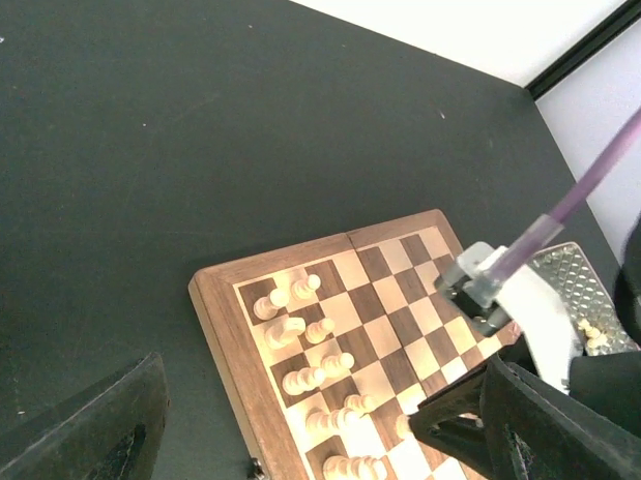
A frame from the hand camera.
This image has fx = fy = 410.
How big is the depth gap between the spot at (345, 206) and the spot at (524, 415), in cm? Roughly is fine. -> 35 centimeters.
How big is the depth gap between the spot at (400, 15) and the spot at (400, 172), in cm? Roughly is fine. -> 15 centimeters.
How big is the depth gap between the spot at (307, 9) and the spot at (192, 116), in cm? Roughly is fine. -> 18 centimeters.
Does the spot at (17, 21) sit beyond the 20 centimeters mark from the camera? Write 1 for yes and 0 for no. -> 1
